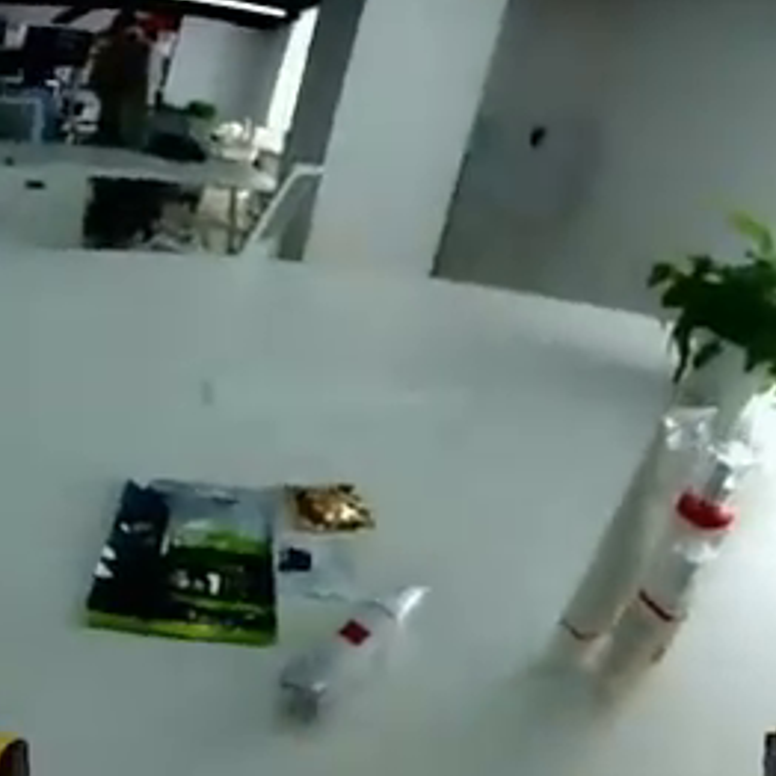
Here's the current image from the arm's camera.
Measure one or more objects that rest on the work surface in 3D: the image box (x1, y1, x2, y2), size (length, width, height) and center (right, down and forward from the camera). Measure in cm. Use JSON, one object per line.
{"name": "clear plastic tube", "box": [281, 586, 427, 723], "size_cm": [10.7, 3.1, 2.9], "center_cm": [-1.8, 14.9, 33.0]}

